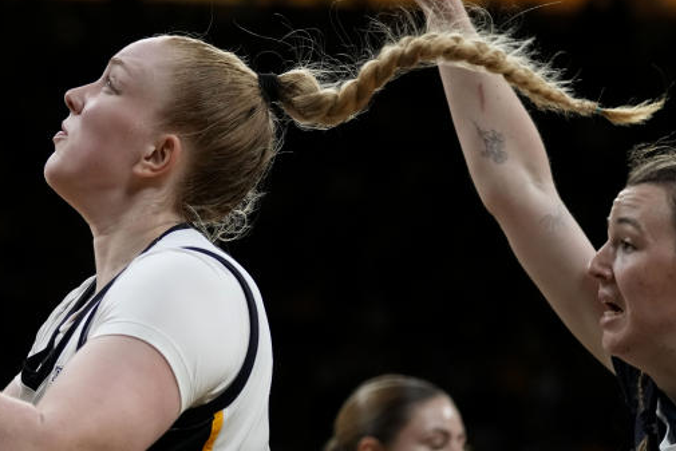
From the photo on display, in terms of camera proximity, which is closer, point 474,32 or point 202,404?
point 202,404

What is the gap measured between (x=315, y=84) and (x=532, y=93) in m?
0.49

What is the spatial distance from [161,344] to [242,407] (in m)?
0.37

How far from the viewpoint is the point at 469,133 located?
5.71m

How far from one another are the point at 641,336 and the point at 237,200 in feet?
2.26

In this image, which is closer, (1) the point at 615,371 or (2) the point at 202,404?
(2) the point at 202,404

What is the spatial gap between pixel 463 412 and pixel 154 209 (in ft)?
66.4

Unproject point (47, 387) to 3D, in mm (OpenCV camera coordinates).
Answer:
(-418, 233, 4349)

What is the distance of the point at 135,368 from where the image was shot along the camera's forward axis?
150 inches

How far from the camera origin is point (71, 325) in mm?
4502

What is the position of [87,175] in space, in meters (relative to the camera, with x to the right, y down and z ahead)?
(-0.38, -0.07, 4.56)

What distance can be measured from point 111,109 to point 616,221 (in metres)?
0.85

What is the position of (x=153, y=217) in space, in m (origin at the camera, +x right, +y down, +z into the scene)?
(-0.28, -0.01, 4.64)

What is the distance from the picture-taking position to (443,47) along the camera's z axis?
5.10 m

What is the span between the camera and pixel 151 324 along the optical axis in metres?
3.92

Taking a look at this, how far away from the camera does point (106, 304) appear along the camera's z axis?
4.09m

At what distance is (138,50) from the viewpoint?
468cm

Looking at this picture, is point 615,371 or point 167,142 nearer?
point 167,142

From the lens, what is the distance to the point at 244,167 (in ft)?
15.8

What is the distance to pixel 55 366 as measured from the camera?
14.4ft

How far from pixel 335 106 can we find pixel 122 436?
1.37 metres
